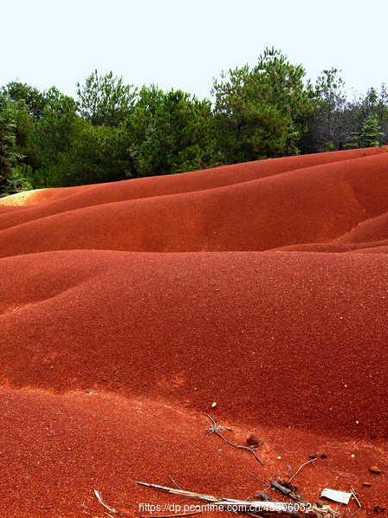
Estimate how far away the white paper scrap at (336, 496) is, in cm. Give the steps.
Edges: (321, 491), (350, 498)
Actual size ≈ 21.9 cm
Size in pixels = √((350 − 321)² + (498 − 491)²) = 30 px
Focal length ≈ 430 px
Depth = focal length × actual size / size in pixels = 430 × 21.9 / 30 = 313.9 cm
